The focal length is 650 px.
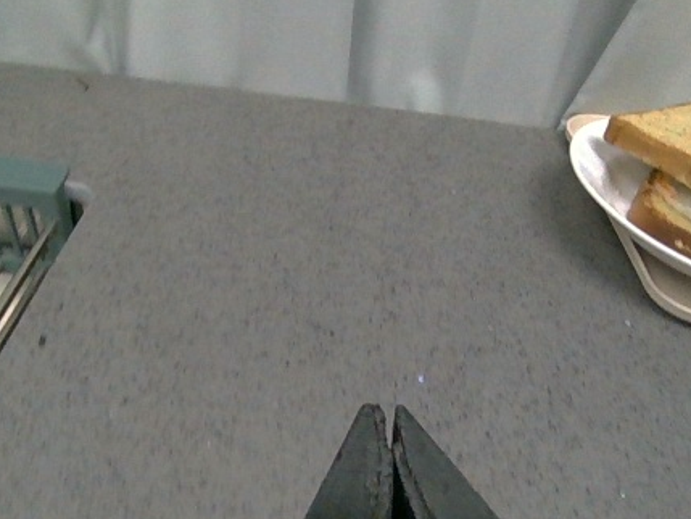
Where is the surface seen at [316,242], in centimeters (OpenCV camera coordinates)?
(-2.0, -1.1, 44.3)

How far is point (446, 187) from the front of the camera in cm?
52.1

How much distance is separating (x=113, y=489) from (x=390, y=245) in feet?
0.81

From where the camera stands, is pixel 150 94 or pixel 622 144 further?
pixel 150 94

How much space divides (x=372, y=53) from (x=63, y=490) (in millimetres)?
450

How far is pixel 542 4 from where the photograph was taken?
0.55 metres

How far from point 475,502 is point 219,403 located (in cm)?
26.5

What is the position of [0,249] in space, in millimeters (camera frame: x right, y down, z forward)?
(-233, -7, 424)

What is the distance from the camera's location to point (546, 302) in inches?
16.54

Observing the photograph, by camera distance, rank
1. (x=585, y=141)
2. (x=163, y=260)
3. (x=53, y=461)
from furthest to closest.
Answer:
(x=585, y=141)
(x=163, y=260)
(x=53, y=461)

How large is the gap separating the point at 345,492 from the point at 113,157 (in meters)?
0.48

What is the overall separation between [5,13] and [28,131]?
0.13 metres

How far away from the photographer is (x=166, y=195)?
46.8 cm

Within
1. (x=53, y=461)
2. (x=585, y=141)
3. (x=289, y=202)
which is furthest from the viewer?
(x=585, y=141)

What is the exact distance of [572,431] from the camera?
13.29 inches

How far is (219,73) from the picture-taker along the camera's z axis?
1.960ft

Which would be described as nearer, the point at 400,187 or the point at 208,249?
the point at 208,249

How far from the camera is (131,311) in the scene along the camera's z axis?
0.37m

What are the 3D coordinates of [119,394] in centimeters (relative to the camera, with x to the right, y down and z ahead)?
(-11.6, 6.9, 32.1)

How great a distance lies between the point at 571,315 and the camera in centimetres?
41.2

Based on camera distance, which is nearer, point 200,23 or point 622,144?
point 622,144

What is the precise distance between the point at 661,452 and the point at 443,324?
134mm

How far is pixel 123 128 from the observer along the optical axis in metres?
0.54
